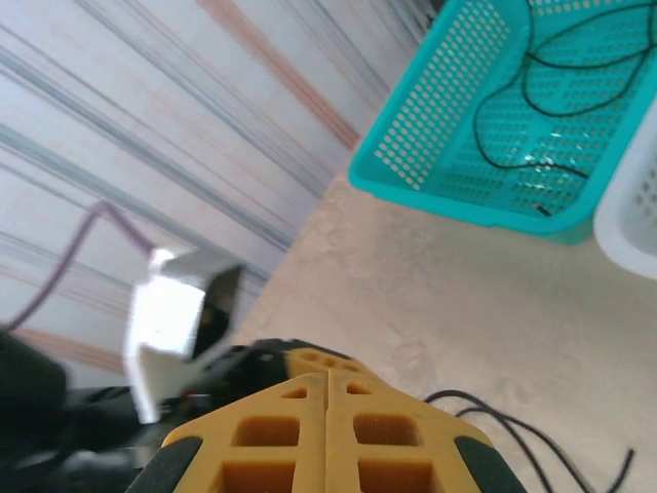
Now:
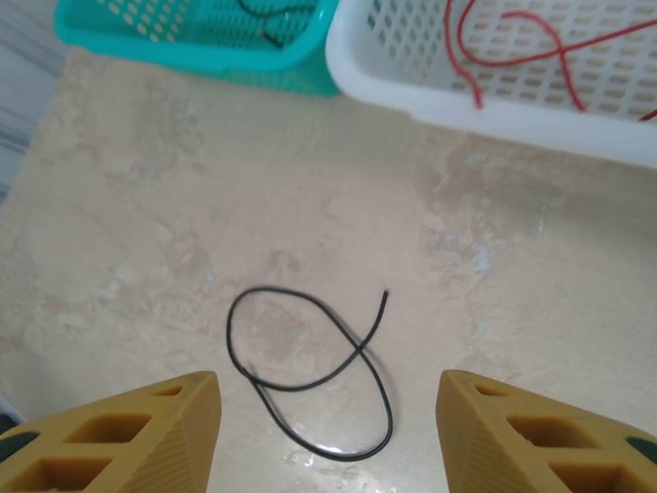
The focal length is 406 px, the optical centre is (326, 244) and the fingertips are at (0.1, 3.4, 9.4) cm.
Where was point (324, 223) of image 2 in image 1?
[558, 362]
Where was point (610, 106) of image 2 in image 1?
out of view
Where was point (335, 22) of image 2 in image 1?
[604, 201]
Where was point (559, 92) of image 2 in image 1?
out of view
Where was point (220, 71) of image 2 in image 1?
[485, 224]
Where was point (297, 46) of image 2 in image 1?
[564, 216]
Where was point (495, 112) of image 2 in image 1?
out of view
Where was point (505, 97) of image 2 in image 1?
out of view
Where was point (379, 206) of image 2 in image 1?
[623, 358]
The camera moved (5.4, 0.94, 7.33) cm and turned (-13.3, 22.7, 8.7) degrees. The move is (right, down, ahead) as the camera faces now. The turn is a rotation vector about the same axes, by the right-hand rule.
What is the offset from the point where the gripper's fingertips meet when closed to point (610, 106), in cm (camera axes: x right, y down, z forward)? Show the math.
In image 1: out of view, so can't triangulate
Estimated depth: about 25.1 cm
Right of the camera: about 17.8 cm
Down from the camera: about -8.6 cm
From the fingertips = (right, down, depth) - fingertips = (17.8, -8.6, 25.1) - (0.1, 3.4, 9.4) = (17.7, -12.0, 15.7) cm
If I closed now, would that point be between the fingertips? no
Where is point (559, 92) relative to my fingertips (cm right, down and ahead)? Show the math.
In image 1: out of view, so can't triangulate
Estimated depth: about 26.4 cm
Right of the camera: about 15.4 cm
Down from the camera: about -9.9 cm
From the fingertips = (right, down, depth) - fingertips = (15.4, -9.9, 26.4) - (0.1, 3.4, 9.4) = (15.3, -13.3, 17.0) cm
If I closed now, would that point be between the fingertips? no
